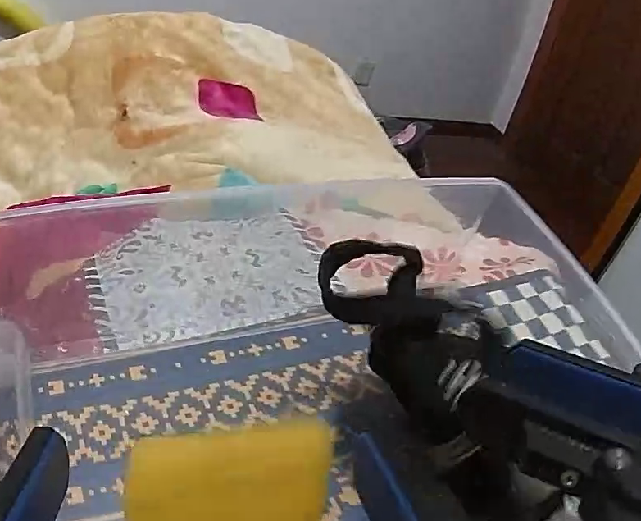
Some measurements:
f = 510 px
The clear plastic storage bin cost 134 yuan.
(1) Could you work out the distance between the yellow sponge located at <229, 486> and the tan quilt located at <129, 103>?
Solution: Roughly 55.7 centimetres
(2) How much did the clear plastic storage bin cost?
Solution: 134 yuan
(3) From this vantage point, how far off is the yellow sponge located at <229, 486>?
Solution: Roughly 14.2 centimetres
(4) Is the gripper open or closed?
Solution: The gripper is open.
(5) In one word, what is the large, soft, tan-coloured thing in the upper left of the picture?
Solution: Blanket
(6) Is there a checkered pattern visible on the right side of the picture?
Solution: Yes, there is.
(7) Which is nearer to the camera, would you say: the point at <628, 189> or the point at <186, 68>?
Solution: The point at <186, 68>
